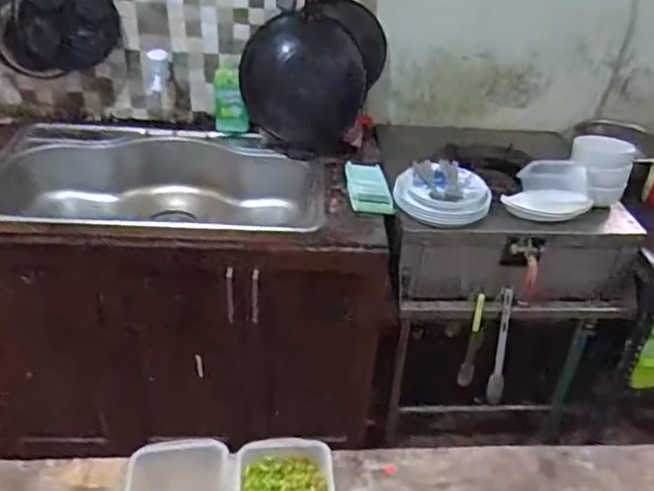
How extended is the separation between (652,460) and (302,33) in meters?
1.298

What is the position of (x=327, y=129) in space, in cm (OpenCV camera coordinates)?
(0.1, -33.1, 176.7)

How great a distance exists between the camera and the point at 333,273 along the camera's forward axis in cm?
139.8

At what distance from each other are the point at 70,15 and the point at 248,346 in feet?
3.242

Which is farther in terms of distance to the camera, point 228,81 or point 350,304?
point 228,81

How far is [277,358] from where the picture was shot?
143.4cm

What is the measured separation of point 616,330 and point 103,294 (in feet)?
4.047

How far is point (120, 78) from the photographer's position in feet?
5.829

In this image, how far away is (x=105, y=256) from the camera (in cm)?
139.9

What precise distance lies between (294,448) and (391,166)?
1069 millimetres

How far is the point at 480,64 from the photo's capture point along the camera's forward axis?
1703 millimetres

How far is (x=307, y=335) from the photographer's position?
1.438 metres

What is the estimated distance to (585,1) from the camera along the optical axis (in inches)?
68.31

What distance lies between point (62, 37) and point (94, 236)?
61.0 cm

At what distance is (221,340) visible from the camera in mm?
1448

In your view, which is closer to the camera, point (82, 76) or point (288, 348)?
point (288, 348)

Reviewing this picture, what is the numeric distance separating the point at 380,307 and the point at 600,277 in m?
0.534

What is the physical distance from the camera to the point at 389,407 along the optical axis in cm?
180.1

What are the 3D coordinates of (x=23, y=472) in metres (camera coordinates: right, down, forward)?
(-0.373, 0.280, 0.785)

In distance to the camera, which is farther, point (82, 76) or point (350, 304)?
point (82, 76)

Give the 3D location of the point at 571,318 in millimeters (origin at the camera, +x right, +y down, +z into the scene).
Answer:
(619, 184, 1537)
